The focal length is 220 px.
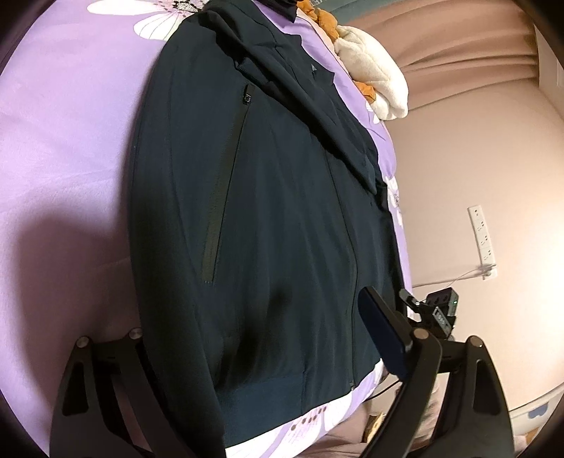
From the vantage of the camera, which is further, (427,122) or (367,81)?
(427,122)

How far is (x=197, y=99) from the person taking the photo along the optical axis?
0.426 feet

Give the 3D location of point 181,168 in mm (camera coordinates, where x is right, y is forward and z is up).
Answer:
(-58, 113, 36)

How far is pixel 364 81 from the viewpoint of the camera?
0.66 metres

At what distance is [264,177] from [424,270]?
44.33 inches

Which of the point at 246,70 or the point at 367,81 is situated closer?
the point at 246,70

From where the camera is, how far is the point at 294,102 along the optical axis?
0.746 feet

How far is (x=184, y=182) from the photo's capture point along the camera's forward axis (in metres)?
0.11

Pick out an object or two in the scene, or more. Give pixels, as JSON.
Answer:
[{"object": "large dark navy zip-front jacket", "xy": [282, 218]}]

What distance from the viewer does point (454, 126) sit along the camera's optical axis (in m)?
1.05

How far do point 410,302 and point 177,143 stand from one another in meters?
0.34

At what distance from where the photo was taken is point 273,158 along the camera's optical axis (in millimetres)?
175

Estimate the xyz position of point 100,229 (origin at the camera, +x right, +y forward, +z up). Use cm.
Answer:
(-8.6, 7.7, 0.1)

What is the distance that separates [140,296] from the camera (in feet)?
0.22

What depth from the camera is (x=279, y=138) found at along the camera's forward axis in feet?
0.64

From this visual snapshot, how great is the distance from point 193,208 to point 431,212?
4.236 ft

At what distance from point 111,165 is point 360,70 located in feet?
2.88

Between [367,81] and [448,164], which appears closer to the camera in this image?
[367,81]
